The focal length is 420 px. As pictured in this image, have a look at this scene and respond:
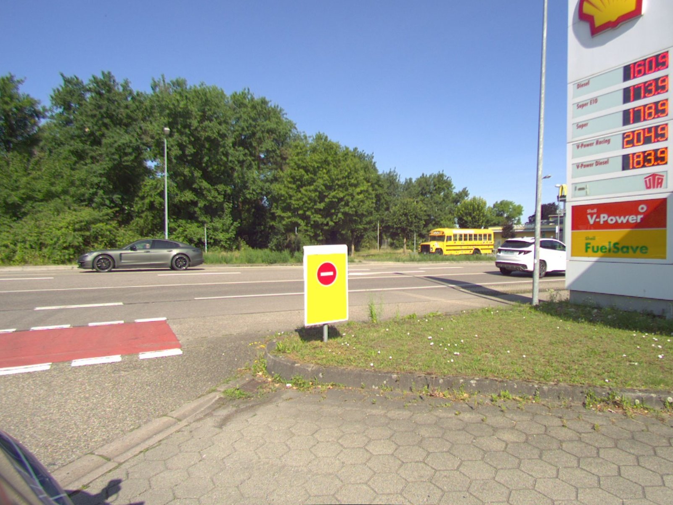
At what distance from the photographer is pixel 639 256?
7.41m

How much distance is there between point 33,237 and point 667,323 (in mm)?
29804

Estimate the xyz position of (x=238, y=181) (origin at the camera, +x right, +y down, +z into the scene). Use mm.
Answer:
(-8545, -6070, 37215)

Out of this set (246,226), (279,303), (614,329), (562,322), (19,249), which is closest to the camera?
(614,329)

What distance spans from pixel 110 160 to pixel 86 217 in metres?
6.04

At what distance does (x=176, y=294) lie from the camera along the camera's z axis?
1066cm

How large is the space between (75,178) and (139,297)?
23375 mm

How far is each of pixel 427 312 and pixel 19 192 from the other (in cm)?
3073

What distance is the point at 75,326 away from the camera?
6.93 meters

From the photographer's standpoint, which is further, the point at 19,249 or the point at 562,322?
the point at 19,249

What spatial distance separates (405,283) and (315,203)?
17418 mm

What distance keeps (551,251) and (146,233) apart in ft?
96.1

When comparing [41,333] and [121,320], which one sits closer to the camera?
[41,333]

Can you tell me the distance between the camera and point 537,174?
8.89 meters

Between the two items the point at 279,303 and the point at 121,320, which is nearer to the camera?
the point at 121,320

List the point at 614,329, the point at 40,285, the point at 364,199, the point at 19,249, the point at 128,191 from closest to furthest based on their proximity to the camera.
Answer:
the point at 614,329 → the point at 40,285 → the point at 19,249 → the point at 364,199 → the point at 128,191

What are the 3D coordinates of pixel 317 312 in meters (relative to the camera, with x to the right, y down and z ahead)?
(-0.38, 1.18, 8.47)

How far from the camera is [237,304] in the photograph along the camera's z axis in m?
9.25

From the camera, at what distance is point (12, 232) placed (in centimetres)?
2530

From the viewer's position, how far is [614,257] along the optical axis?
25.4ft

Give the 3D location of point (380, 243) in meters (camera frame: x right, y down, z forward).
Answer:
(8.01, -1.57, 74.67)

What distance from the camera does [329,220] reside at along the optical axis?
31.2m

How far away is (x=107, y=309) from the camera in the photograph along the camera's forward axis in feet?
27.5
